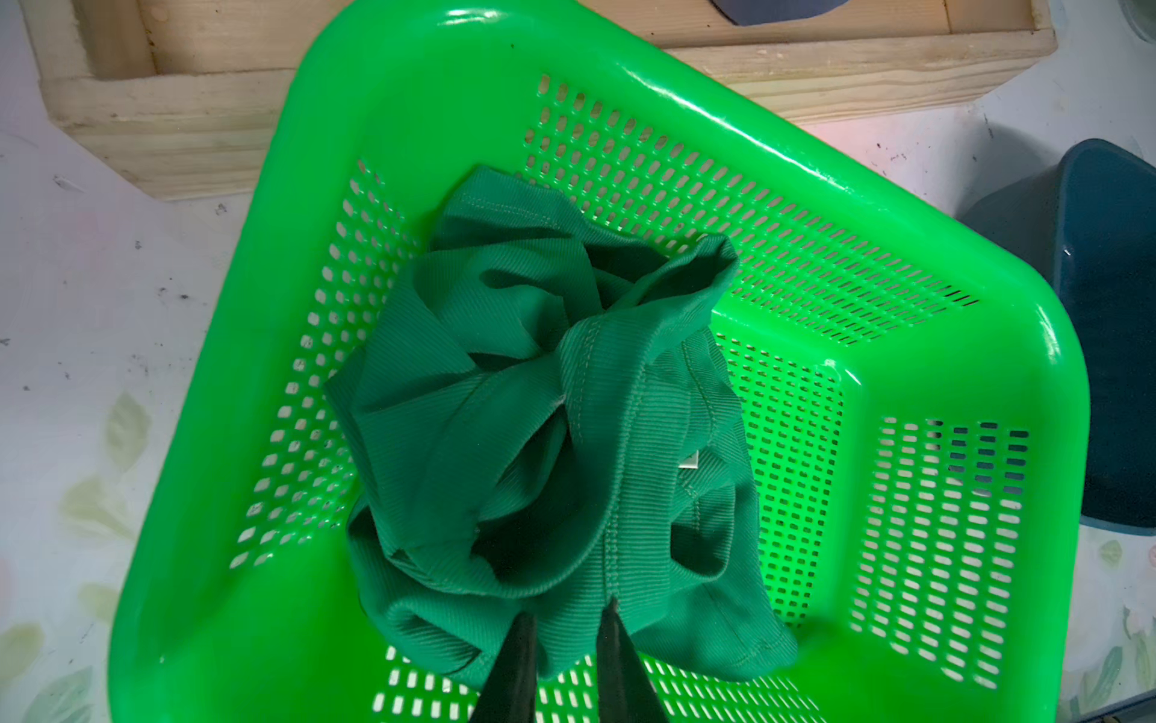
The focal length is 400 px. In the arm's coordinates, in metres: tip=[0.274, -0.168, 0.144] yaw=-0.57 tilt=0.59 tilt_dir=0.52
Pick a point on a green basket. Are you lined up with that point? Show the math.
Green basket: at (901, 350)
Where the gripper would land: (530, 561)
Offset right in the image ≈ 0.246 m
Offset up in the image ≈ 0.078 m
Image right, in the arm's axes = (cos(yaw), sin(yaw)) = (cos(-0.57), sin(-0.57)) = (0.842, -0.540)
Image up, in the arm's axes = (-sin(yaw), cos(yaw)) = (0.540, 0.842)
Move = offset right * image right + offset up * image up = 0.246 * (0.842, -0.540) + 0.078 * (0.540, 0.842) = (0.249, -0.067) m
Target = tip + move = (0.274, -0.168) + (0.249, -0.067) = (0.523, -0.235) m
Distance to move = sqrt(0.249^2 + (-0.067)^2) = 0.258 m
Lined up (within 0.02 m)? 0.258 >= 0.02, so no
